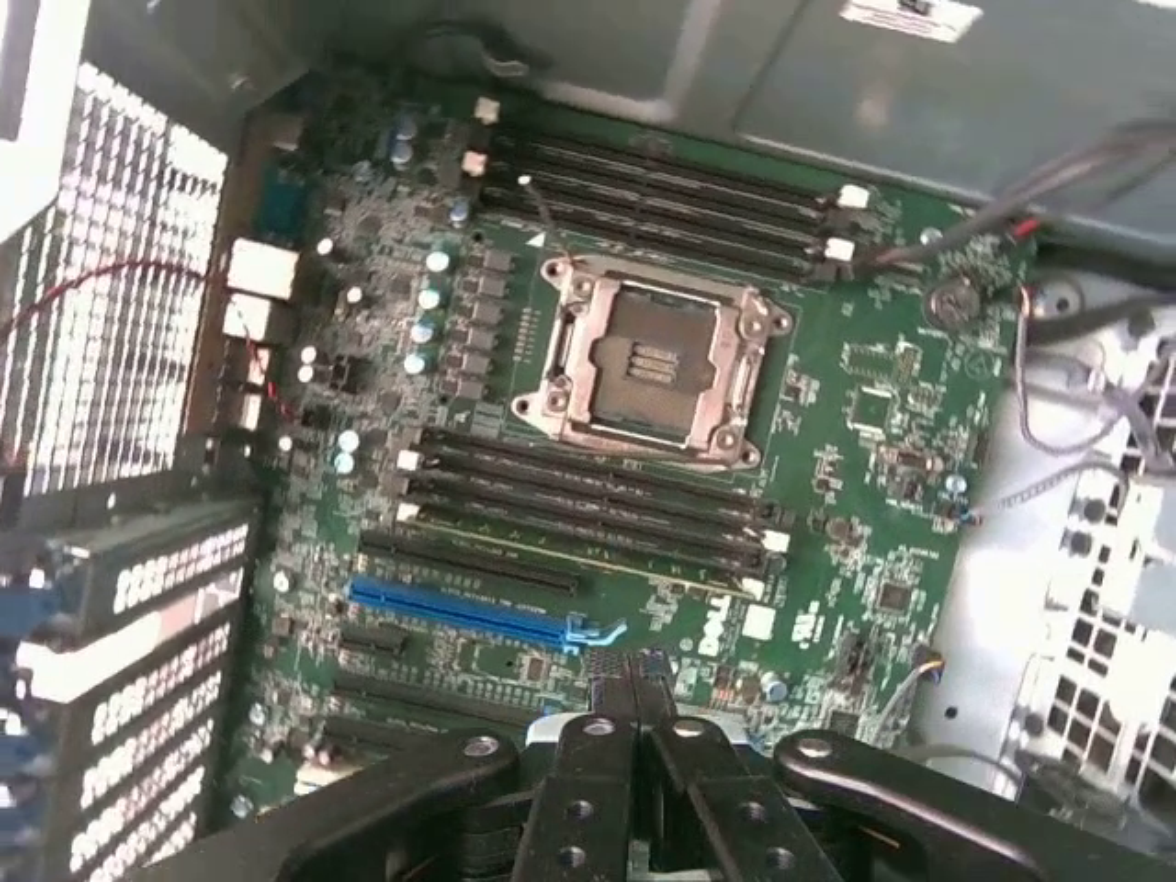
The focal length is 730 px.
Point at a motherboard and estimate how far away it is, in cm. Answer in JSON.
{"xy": [610, 405], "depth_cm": 29.4}
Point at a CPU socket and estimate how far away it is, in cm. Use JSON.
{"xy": [655, 353], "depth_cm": 29.4}
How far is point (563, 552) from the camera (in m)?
0.301
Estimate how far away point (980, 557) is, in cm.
32.1
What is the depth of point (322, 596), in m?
0.302
